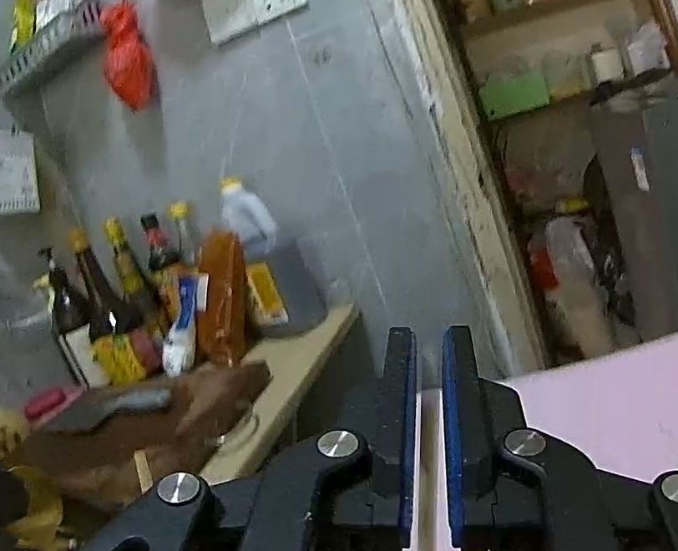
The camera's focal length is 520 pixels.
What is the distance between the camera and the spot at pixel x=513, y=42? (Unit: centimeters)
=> It's 177.1 centimeters away.
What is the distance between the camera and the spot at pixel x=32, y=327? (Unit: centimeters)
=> It's 78.5 centimeters away.
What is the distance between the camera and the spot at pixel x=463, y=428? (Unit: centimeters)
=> It's 8.7 centimeters away.
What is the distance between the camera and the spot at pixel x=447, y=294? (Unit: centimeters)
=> It's 77.5 centimeters away.
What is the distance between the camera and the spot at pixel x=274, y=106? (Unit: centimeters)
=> It's 75.2 centimeters away.
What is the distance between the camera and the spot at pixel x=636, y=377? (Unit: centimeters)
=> It's 35.3 centimeters away.
